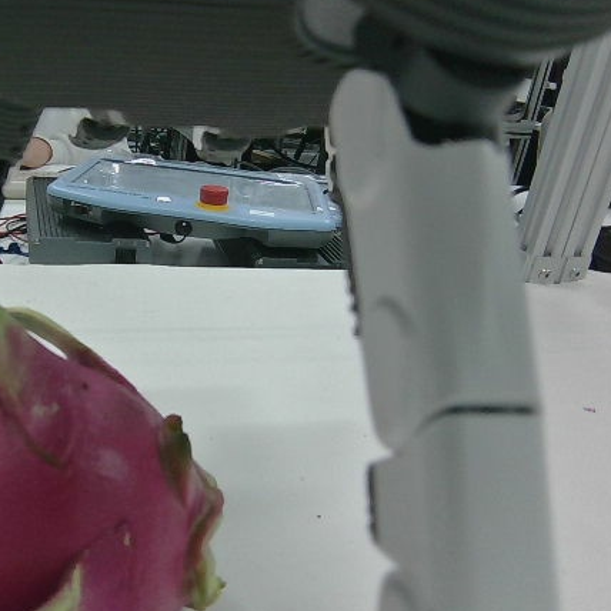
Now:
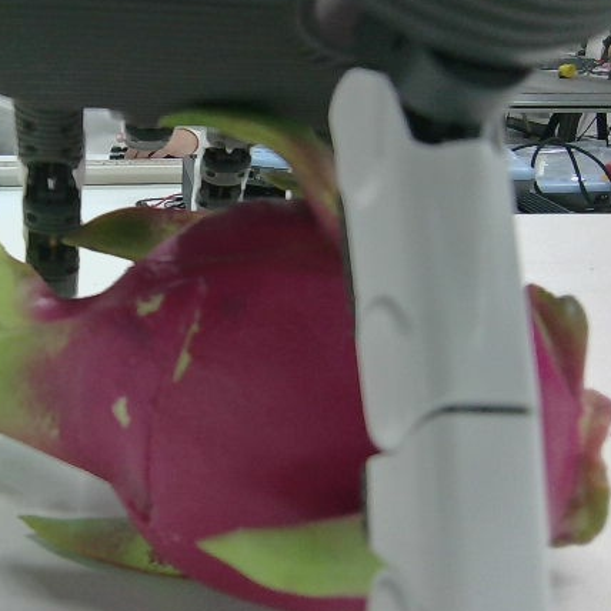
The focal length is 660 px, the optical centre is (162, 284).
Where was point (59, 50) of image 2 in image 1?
on the gripper
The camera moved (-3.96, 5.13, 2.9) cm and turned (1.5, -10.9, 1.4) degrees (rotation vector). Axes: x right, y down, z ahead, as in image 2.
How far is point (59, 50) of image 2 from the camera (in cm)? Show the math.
In image 1: it moves with the camera, so can't triangulate
Estimated depth ≈ 9.0 cm
